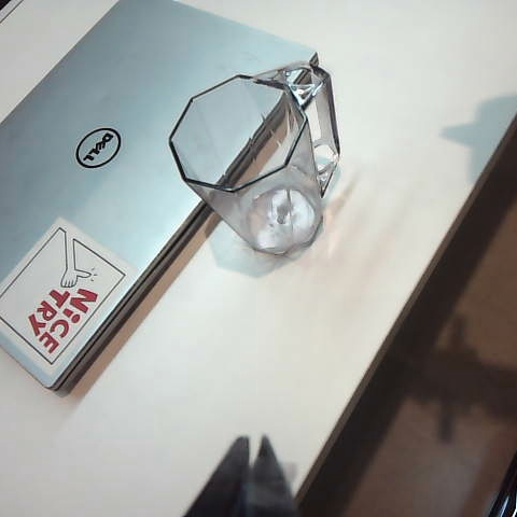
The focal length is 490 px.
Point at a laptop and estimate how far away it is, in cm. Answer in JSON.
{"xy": [72, 207], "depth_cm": 38.2}
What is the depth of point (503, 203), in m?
1.094
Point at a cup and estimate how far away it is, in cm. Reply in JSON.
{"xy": [271, 191], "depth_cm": 27.5}
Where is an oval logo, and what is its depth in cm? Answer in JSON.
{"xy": [99, 145], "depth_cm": 40.4}
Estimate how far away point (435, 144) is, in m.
0.362
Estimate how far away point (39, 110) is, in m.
0.436
